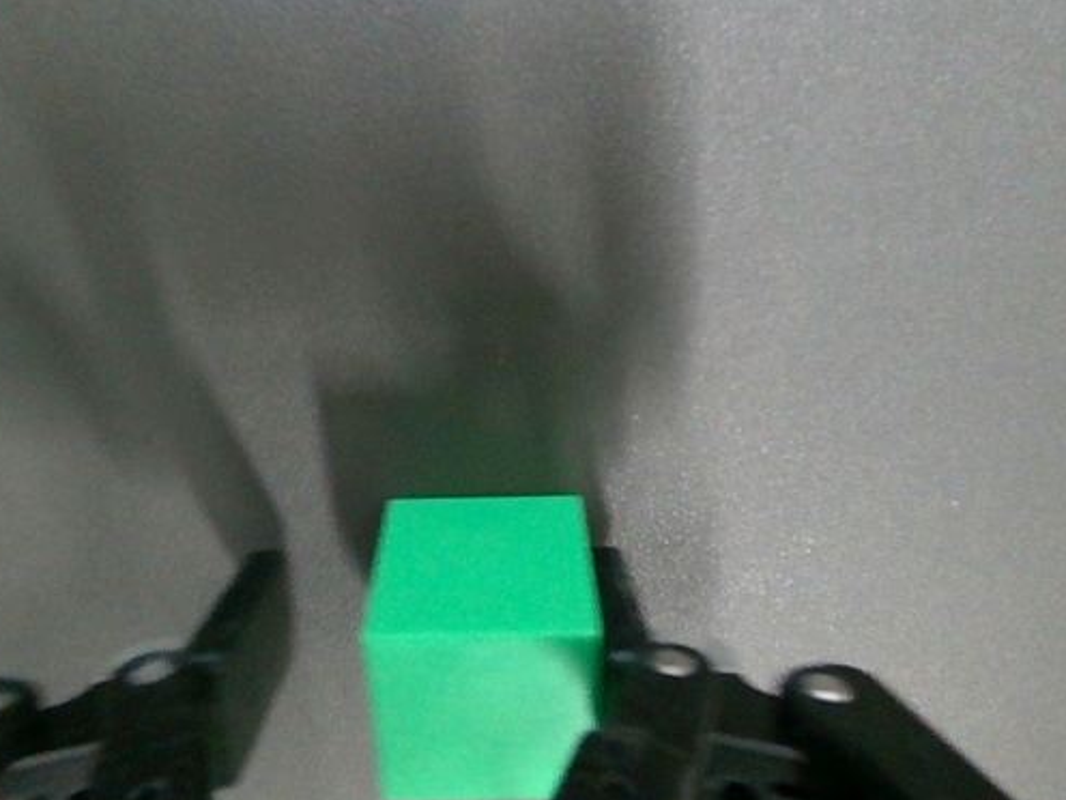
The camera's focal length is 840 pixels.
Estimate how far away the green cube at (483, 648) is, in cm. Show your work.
Real size ~ 3.4 cm
Endpoints: (364, 652), (600, 646)
Apparent size = sqrt((600 - 364)**2 + (652 - 646)**2) = 236 px
Distance = focal length * real size / apparent size = 840 * 3.4 / 236 = 12.1 cm
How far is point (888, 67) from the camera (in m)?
0.12
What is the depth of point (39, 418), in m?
0.14
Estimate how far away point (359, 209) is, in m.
0.13
